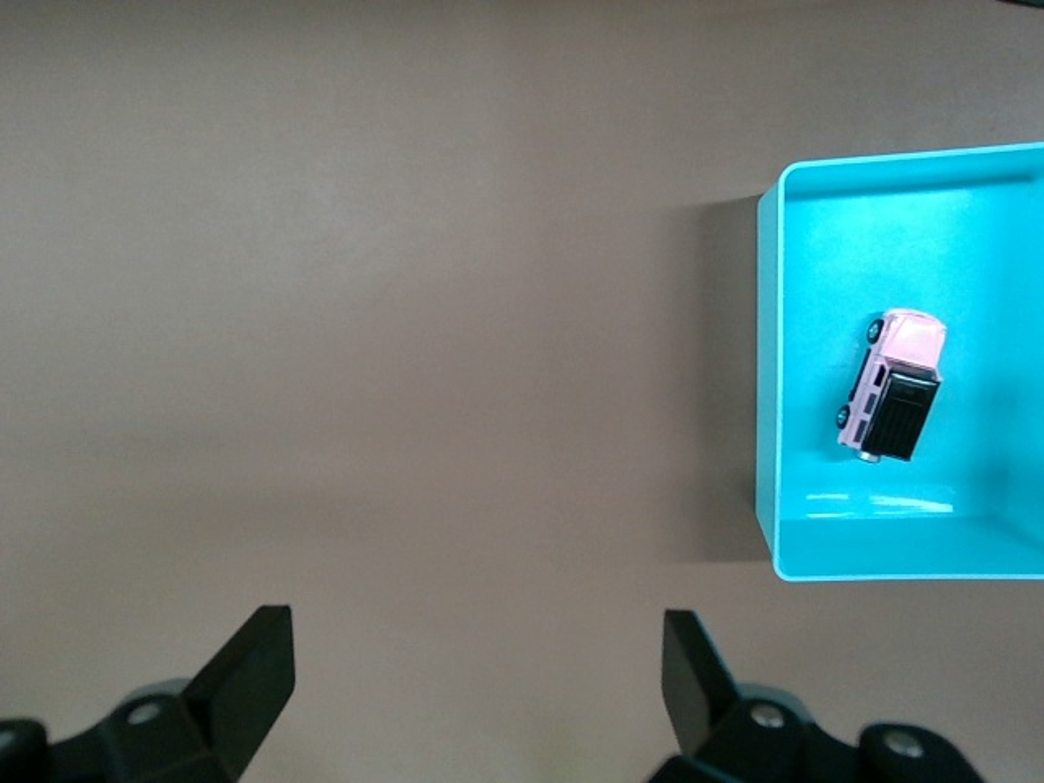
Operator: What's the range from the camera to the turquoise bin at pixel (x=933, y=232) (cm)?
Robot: Around 53.4 centimeters.
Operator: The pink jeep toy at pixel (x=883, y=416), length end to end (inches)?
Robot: Around 5.3 inches.
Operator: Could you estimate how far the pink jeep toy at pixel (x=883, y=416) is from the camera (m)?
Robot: Around 0.526 meters.
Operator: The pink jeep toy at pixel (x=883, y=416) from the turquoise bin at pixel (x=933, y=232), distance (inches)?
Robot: Around 6.5 inches.
